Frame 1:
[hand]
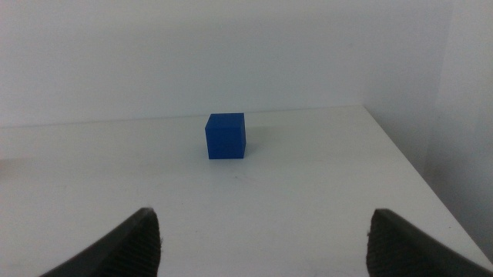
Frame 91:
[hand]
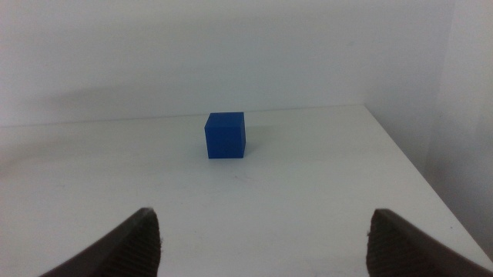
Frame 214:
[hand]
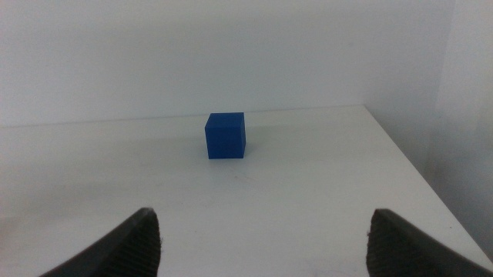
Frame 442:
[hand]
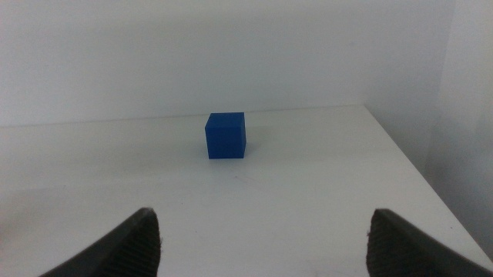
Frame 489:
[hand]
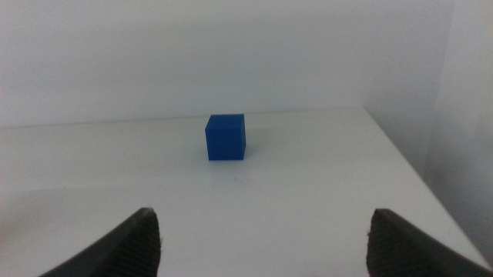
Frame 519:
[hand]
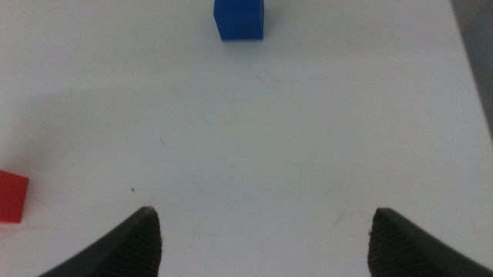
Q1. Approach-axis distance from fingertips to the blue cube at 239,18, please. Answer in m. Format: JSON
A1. {"result_m": 0.29}

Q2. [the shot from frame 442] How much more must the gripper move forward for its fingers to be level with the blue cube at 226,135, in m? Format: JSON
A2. {"result_m": 0.35}

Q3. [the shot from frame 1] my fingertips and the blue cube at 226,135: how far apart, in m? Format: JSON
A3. {"result_m": 0.36}

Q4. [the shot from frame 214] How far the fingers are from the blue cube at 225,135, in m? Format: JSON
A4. {"result_m": 0.36}

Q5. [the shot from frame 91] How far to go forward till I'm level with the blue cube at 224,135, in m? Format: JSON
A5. {"result_m": 0.35}

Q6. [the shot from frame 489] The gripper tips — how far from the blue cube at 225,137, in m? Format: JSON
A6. {"result_m": 0.36}

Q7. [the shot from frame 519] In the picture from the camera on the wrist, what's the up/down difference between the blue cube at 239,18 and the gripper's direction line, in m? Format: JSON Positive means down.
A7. {"down_m": -0.07}

